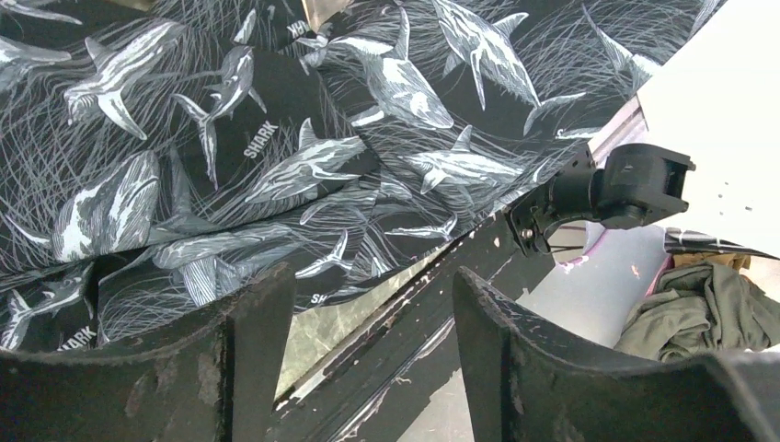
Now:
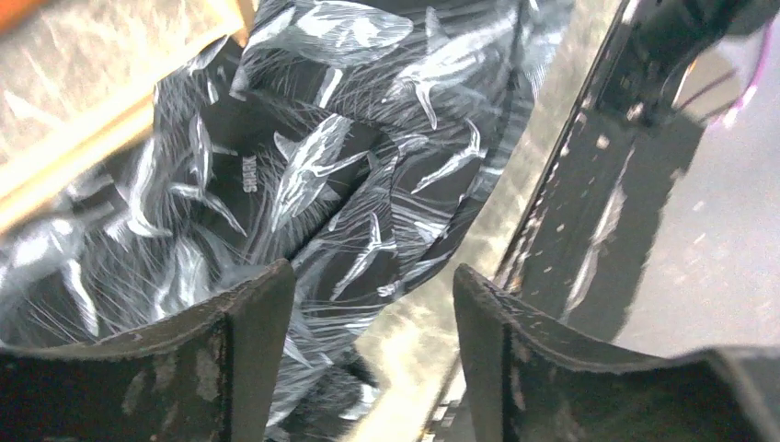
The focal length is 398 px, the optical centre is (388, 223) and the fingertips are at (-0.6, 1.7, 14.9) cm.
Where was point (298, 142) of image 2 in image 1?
[319, 138]
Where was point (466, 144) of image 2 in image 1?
[441, 223]
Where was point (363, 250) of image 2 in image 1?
[323, 257]
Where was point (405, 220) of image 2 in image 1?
[368, 251]
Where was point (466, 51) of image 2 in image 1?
[477, 167]
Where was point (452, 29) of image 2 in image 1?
[475, 147]
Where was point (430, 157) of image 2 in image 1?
[410, 213]
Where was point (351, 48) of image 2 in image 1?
[402, 105]
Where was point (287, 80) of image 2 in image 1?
[341, 86]
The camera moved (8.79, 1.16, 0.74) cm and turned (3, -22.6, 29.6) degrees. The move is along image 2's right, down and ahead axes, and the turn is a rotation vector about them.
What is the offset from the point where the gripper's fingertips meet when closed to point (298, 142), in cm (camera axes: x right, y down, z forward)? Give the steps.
In image 1: (319, 138)
Lens distortion: small
Without the rotation = (319, 138) rotated by (-3, 22.6, -29.6) degrees = (443, 164)
Shift in x = 443 − 298 = 145 px
Pixels from centre = 443 − 388 = 55 px
Depth = (focal length × move right − pixels from centre × move ahead) ÷ shift = (398 × 8.79 − 55 × 0.74) ÷ 145 = (3498.42 − 40.7) ÷ 145 = 3457.72 ÷ 145 = 23.8 cm
Right of the camera = (x − centre x) × depth ÷ focal length = (298 − 388) × 23.8 ÷ 398 = -5.4 cm
Down from the camera = (y − centre y) × depth ÷ focal length = (142 − 223) × 23.8 ÷ 398 = -4.8 cm
From the fingertips = (right, down, depth) − fingertips = (-5.4, -4.8, 23.8) − (-0.6, 1.7, 14.9) = (-4.8, -6.5, 8.9) cm
If I closed now, would that point be between the fingertips? no
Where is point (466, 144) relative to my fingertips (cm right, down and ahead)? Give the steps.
In image 1: (441, 223)
Lens distortion: small
Without the rotation = (441, 223) rotated by (-3, 22.6, -29.6) degrees = (609, 171)
Shift in x = 609 − 466 = 143 px
Pixels from centre = 609 − 388 = 221 px
Depth = (focal length × move right − pixels from centre × move ahead) ÷ shift = (398 × 8.79 − 221 × 0.74) ÷ 143 = (3498.42 − 163.54) ÷ 143 = 3334.88 ÷ 143 = 23.3 cm
Right of the camera = (x − centre x) × depth ÷ focal length = (466 − 388) × 23.3 ÷ 398 = 4.6 cm
Down from the camera = (y − centre y) × depth ÷ focal length = (144 − 223) × 23.3 ÷ 398 = -4.6 cm
From the fingertips = (right, down, depth) − fingertips = (4.6, -4.6, 23.3) − (-0.6, 1.7, 14.9) = (5.2, -6.3, 8.4) cm
If I closed now, would that point be between the fingertips? no
